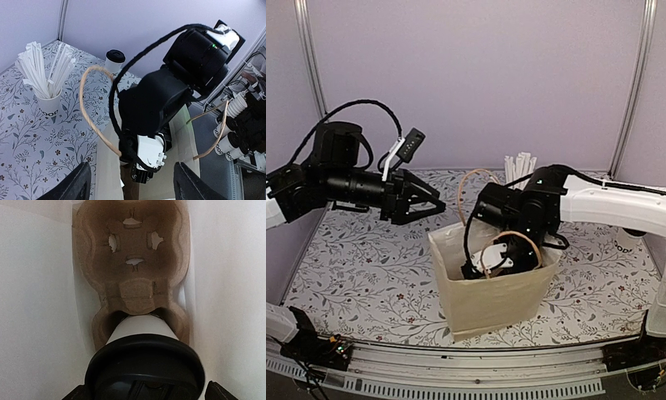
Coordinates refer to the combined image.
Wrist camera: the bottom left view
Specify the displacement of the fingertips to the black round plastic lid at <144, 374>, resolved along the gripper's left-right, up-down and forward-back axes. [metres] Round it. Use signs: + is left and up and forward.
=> 0.00, 0.03, -0.01
